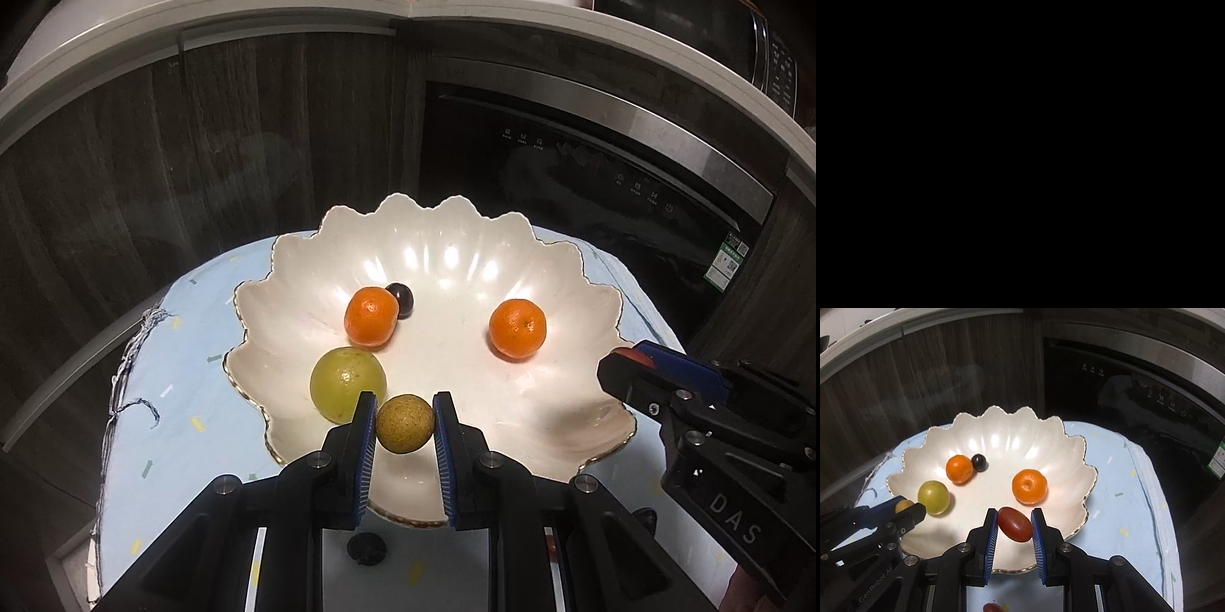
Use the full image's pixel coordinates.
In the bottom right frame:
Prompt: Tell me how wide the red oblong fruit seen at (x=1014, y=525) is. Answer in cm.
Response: 1.8

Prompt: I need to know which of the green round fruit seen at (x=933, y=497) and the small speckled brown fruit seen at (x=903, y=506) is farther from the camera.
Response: green round fruit

